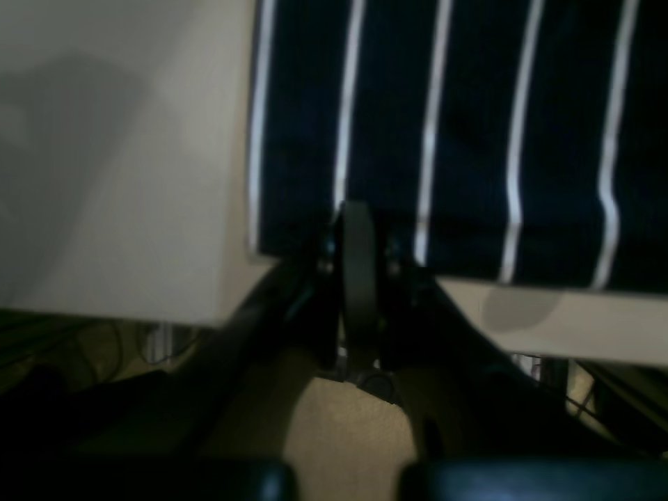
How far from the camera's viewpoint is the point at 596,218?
111 mm

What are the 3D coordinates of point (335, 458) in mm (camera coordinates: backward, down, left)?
(-851, 471, -4)

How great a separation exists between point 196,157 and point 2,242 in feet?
0.279

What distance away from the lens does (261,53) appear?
12.1 centimetres

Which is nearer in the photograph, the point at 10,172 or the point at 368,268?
the point at 368,268

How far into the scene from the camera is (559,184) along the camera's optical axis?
11.3cm

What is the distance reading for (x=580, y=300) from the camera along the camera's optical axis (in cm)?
11.5

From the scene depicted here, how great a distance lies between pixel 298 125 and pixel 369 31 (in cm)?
3.6

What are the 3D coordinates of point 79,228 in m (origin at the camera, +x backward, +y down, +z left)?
(-0.139, -0.008, 0.090)

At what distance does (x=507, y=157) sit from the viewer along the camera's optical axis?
0.115m

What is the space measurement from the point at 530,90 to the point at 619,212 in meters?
0.046

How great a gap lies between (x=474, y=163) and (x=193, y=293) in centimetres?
10.2

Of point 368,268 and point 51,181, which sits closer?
point 368,268

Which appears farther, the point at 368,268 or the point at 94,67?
the point at 94,67

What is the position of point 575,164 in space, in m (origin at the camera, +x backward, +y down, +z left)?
(-0.113, -0.027, -0.075)

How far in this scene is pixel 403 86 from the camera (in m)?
0.115

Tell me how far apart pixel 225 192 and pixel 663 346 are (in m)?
0.149

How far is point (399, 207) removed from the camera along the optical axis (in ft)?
0.386

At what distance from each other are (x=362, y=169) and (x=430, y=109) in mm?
27

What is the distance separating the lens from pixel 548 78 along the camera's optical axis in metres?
0.111

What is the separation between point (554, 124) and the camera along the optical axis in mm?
113
